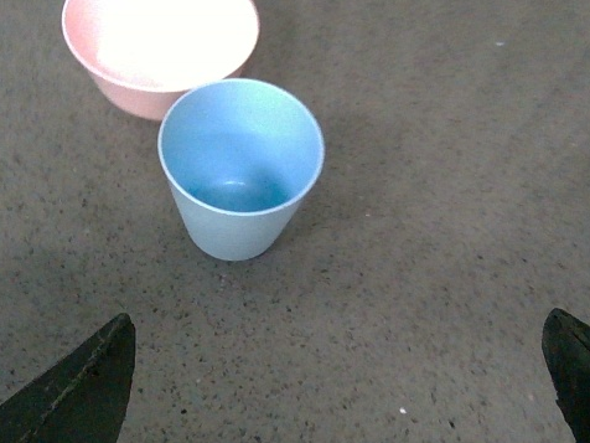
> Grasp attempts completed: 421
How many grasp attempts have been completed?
A total of 421 grasp attempts have been completed.
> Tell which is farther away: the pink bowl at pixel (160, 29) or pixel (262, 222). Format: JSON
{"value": "pink bowl at pixel (160, 29)"}
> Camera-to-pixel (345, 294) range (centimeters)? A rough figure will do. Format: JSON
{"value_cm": 29}
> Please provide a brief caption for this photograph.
Two pastel containers on a dark, speckled surface
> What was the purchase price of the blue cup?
The photograph cannot show its price.
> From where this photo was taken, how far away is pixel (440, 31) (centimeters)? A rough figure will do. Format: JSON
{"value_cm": 42}
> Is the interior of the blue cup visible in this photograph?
Yes, the interior of the blue cup is visible.
